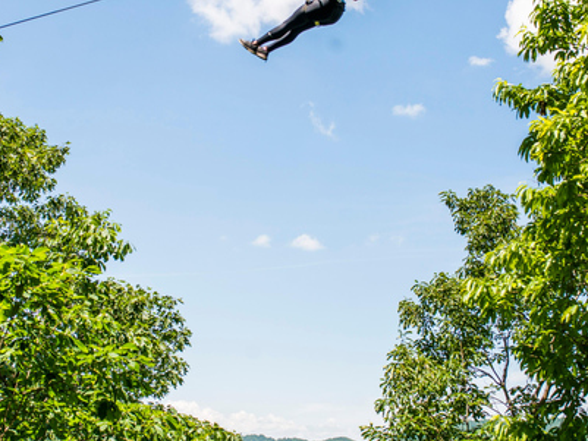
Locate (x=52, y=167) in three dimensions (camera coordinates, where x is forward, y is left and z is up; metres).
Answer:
(12.68, 4.98, 1.09)

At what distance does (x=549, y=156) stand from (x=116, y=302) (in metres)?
8.29

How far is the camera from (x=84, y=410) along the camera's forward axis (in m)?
5.68

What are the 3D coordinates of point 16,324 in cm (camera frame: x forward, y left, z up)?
(494, 219, -81)

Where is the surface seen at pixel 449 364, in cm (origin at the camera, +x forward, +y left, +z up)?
(1243, -286, -264)

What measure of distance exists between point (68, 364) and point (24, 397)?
43 cm

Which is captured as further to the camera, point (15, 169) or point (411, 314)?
point (411, 314)

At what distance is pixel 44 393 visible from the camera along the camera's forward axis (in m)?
5.51

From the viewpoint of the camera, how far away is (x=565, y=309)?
6.08m

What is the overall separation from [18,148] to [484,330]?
32.4 ft

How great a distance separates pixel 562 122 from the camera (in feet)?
19.1

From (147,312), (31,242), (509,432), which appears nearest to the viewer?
(509,432)

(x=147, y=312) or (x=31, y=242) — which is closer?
(x=31, y=242)

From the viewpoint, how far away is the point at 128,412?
234 inches

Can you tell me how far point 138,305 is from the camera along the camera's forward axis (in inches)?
492

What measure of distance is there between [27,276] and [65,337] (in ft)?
1.92

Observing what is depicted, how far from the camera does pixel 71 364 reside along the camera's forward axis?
5.27m

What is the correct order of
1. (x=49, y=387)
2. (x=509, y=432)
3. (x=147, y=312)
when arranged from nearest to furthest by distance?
(x=49, y=387)
(x=509, y=432)
(x=147, y=312)

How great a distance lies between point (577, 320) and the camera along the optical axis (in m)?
5.93

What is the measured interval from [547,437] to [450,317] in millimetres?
7256

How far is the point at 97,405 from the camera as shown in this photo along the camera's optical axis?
5.19m

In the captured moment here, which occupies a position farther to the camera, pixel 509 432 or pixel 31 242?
pixel 31 242

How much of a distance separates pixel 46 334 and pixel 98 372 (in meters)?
0.59
